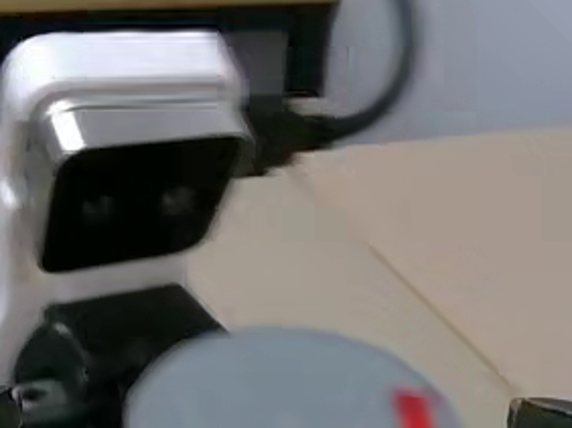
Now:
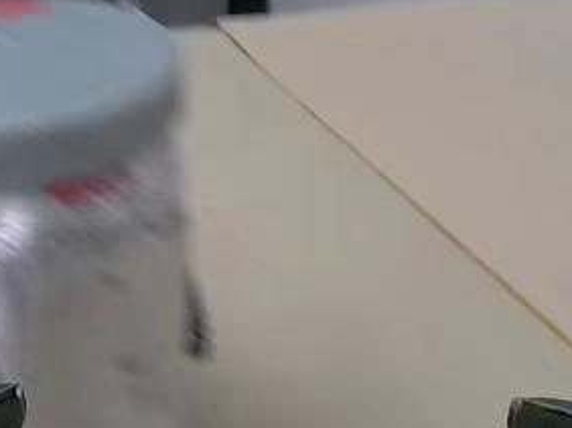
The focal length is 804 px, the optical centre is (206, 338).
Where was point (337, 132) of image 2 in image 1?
[410, 276]
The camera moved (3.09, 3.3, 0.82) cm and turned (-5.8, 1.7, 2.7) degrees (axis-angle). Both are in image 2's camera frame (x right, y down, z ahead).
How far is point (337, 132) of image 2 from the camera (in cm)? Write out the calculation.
In image 1: (410, 276)
Lens distortion: small
Corrected for the turn = (410, 276) rotated by (5.8, -1.7, -2.7) degrees = (382, 185)
Disparity in y = 185 - 132 = 53 px
Pixels from centre = 185 - 338 = -153 px
Depth = (focal length · move down - pixels from centre · move ahead) / disparity = (804 · 3.3 - (-153) · 0.82) / 53 = (2653.2 - (-125.46)) / 53 = 2778.66 / 53 = 52.4 cm
